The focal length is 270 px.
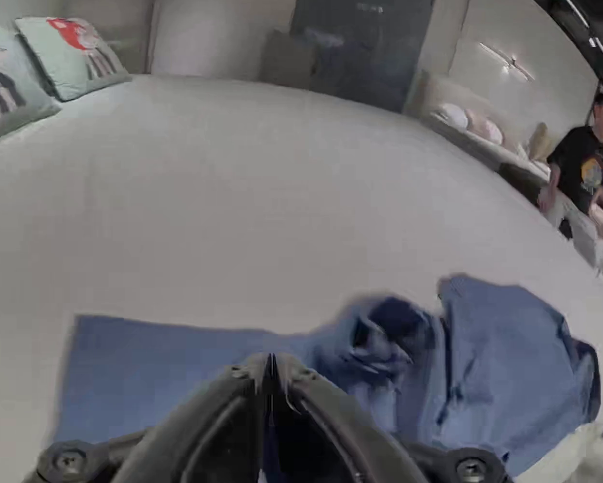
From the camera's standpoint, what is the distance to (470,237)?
0.356 m

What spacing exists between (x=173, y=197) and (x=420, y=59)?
328.2 centimetres

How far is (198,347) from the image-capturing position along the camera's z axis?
14.9 centimetres

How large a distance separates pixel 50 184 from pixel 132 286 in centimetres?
21.8

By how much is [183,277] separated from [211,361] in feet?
0.240

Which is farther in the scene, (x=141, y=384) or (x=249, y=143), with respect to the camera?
(x=249, y=143)

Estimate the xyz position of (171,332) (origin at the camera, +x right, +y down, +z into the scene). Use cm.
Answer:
(-8.0, 5.7, 15.2)

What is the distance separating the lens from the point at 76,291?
151 millimetres

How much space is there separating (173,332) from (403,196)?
14.45 inches

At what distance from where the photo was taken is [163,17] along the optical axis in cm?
179.6

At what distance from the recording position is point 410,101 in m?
2.758

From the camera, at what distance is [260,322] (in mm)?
177

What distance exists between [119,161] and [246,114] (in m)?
0.360

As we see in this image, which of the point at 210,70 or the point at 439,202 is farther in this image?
the point at 210,70

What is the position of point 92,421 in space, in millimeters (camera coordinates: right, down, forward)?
(-106, 95, 93)

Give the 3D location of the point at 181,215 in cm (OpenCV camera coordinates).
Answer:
(-11.6, -2.6, 24.6)

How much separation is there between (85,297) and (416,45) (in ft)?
11.100

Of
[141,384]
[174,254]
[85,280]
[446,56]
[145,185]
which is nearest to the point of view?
[141,384]

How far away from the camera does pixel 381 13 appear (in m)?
2.093

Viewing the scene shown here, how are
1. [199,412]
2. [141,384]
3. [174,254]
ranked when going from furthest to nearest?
[174,254]
[141,384]
[199,412]

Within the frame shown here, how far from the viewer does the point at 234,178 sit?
12.73 inches

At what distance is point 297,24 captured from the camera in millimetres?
2123

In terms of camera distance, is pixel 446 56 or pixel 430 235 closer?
pixel 430 235
